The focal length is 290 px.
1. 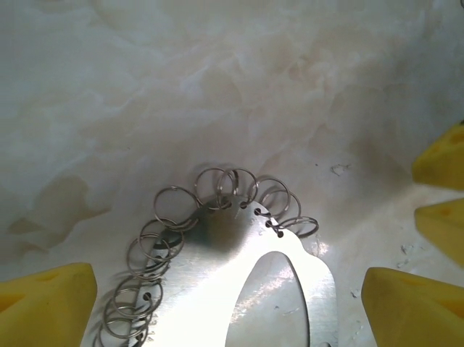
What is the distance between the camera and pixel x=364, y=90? 186 millimeters.
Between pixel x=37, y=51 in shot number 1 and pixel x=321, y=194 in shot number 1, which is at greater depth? Pixel x=321, y=194 in shot number 1.
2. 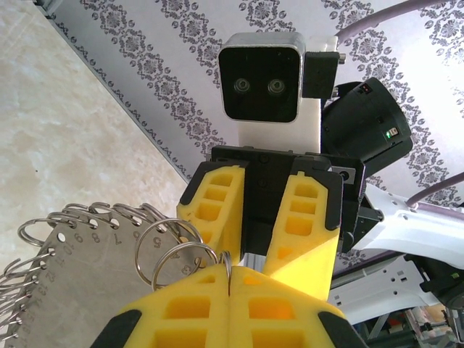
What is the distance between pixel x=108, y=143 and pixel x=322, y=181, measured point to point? 464 millimeters.
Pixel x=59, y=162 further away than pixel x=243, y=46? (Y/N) Y.
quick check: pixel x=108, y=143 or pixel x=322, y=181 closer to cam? Pixel x=322, y=181.
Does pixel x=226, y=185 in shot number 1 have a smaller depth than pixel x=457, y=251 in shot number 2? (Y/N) Y.
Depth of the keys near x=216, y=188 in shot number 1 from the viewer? 158 millimeters.
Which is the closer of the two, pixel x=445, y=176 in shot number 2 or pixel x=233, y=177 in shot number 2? Pixel x=233, y=177 in shot number 2.
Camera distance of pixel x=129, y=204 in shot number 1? 147 millimeters.
